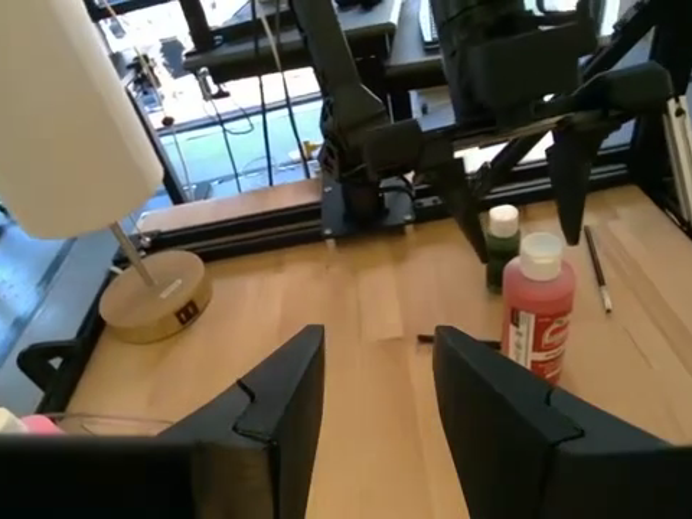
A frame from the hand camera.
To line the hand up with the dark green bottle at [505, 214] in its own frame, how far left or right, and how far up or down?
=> Right 15.5 centimetres and down 5.4 centimetres.
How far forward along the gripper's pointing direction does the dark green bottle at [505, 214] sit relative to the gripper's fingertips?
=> 34.7 centimetres.
